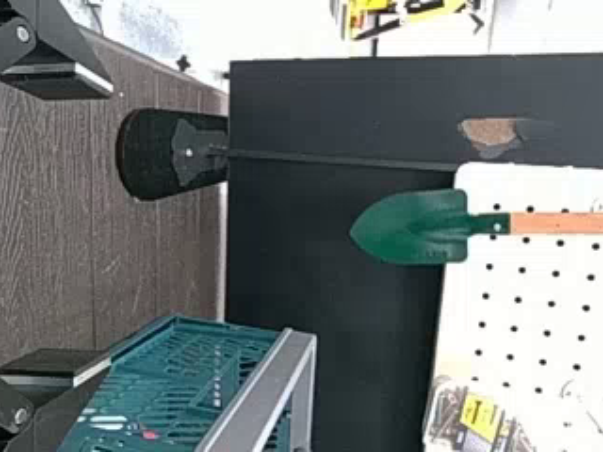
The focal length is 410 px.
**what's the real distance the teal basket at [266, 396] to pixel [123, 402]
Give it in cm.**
9.9cm

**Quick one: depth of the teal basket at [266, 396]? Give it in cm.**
26.9cm

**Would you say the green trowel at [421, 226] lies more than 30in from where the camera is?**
No

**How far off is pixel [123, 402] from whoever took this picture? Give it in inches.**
10.9in

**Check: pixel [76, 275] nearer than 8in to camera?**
No

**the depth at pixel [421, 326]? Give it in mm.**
463mm

